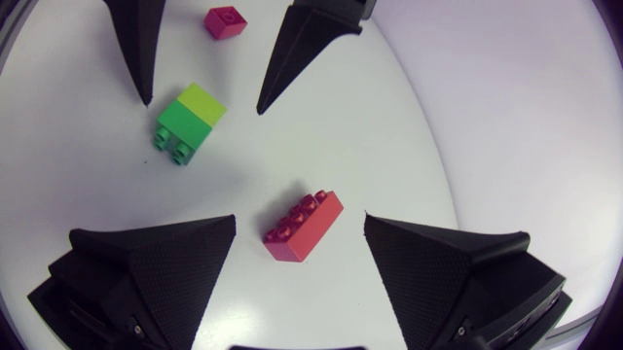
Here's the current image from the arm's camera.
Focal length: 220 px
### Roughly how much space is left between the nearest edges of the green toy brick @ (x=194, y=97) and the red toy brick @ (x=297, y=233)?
78 millimetres

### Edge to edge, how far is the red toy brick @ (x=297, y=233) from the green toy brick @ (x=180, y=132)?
72 millimetres

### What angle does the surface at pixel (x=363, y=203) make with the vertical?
90 degrees

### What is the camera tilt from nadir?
45 degrees

